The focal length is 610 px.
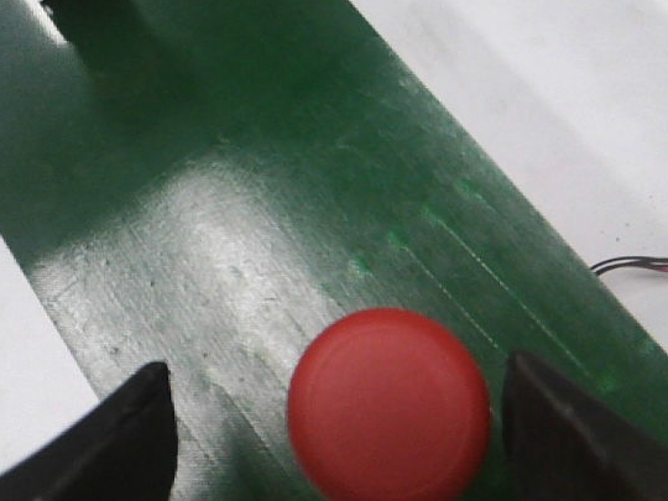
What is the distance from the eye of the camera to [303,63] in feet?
0.720

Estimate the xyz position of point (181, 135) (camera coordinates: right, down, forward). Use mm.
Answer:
(-53, -40, 213)

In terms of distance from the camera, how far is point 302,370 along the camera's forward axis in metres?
0.126

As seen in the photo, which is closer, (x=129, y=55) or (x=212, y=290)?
(x=212, y=290)

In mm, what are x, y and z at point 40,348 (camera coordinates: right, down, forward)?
(-126, 42, 265)

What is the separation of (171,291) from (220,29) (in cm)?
9.9

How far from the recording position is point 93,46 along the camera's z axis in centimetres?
22.3

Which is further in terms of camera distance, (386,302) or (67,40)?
(67,40)

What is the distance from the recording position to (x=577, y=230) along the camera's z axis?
10.70 inches

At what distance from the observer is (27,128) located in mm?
215

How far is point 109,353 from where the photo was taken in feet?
0.634

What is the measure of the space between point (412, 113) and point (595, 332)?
9.4 centimetres

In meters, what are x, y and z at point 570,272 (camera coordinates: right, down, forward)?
(0.076, 0.007, 0.196)

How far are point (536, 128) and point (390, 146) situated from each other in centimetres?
11.0

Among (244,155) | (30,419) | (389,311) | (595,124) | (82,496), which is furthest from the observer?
(595,124)

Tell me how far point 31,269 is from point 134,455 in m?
0.129

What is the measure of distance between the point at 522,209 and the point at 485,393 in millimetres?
94

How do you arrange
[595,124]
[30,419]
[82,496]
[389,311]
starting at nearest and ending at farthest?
[82,496] → [389,311] → [30,419] → [595,124]

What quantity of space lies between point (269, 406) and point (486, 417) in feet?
0.275

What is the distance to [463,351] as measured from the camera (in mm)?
126

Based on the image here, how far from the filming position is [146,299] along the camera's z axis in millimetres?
198

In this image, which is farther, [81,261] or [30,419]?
[30,419]

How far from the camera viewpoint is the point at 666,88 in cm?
29.1
